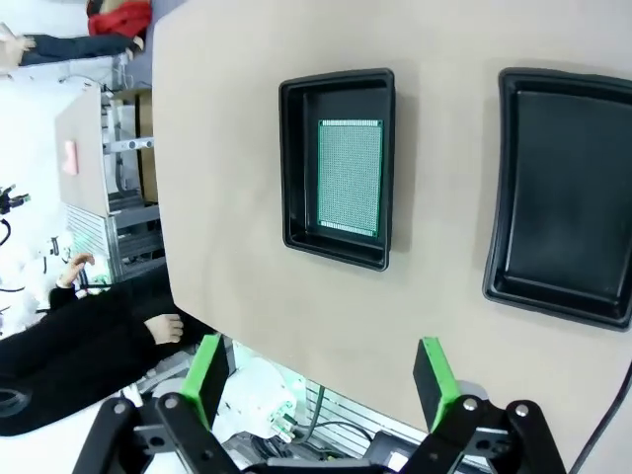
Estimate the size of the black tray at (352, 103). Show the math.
Physical size ≈ 18.9 cm
Edges: (337, 72), (337, 260)
Size in pixels = 260 - 72 = 188 px
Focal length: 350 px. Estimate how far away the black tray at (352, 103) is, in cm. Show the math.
Distance from the camera = focal length * physical size / size in pixels = 350 * 18.9 / 188 = 35.2 cm
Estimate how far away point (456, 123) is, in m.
0.28
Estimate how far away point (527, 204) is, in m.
0.26
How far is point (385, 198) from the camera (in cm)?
31.5
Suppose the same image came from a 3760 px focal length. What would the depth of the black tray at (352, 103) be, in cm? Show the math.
Distance from the camera = focal length * physical size / size in pixels = 3760 * 18.9 / 188 = 378.0 cm
